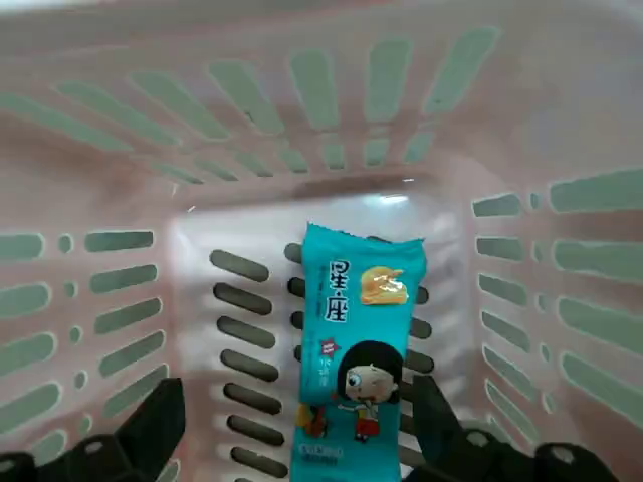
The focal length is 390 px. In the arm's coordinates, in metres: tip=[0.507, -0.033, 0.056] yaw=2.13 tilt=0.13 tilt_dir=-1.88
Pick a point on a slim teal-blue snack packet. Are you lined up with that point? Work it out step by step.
Slim teal-blue snack packet: at (356, 355)
Where the gripper would land: (306, 366)
Offset right in the picture ≈ 0.022 m
Offset up in the picture ≈ 0.004 m
Picture right, in the arm's axes = (cos(yaw), sin(yaw)) = (cos(2.13), sin(2.13)) = (-0.531, 0.848)
Picture up, in the arm's axes = (-sin(yaw), cos(yaw)) = (-0.848, -0.531)
Move = offset right × picture right + offset up × picture up = 0.022 × (-0.531, 0.848) + 0.004 × (-0.848, -0.531) = (-0.015, 0.017) m
New position = tip + move = (0.507, -0.033) + (-0.015, 0.017) = (0.492, -0.016) m
Length of the move = √((-0.015)² + 0.017²) = 0.023 m
Lined up (within 0.02 m)? 0.023 ≥ 0.02, so no
